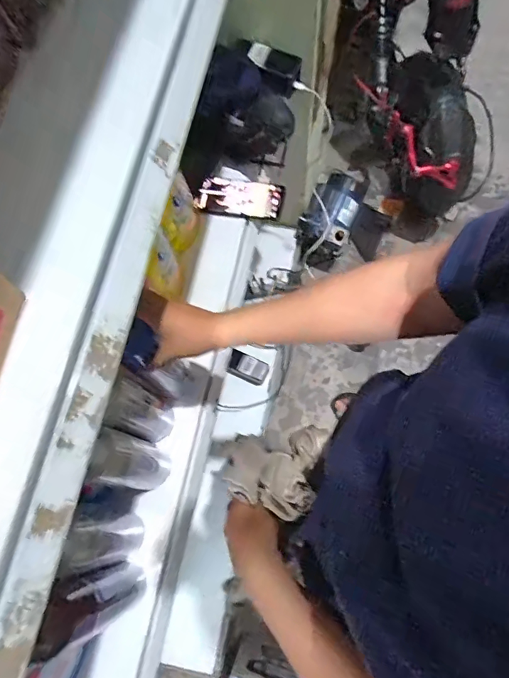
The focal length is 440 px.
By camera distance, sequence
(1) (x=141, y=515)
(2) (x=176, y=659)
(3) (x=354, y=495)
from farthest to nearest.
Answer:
(2) (x=176, y=659) → (1) (x=141, y=515) → (3) (x=354, y=495)

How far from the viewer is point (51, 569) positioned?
0.864 ft

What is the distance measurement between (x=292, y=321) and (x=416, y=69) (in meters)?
1.141

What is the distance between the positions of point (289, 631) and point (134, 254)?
1.062 ft

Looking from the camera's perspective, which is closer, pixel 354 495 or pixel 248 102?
pixel 354 495

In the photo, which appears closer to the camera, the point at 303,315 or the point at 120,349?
the point at 120,349

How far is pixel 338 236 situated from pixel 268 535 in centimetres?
101.9

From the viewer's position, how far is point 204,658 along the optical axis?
3.232 feet

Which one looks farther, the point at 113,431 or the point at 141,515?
the point at 141,515

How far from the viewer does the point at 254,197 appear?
30.79 inches

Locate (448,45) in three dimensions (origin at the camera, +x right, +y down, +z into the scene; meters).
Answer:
(0.486, -0.724, 1.119)

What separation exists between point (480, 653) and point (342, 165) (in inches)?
57.28

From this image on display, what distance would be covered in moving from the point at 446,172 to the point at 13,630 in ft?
4.195

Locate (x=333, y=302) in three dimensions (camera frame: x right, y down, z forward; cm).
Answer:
(7.4, -3.2, 40.5)

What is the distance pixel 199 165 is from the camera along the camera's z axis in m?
0.818

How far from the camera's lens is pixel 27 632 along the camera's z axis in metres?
0.249

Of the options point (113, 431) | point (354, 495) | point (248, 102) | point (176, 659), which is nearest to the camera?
point (354, 495)

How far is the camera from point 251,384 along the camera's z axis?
118.6 cm

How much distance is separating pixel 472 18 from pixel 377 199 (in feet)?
1.866

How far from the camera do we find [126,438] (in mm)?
526

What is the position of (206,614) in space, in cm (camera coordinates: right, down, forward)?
(-11.4, 66.6, 102.0)

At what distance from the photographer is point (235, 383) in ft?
3.863

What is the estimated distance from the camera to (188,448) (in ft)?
2.244
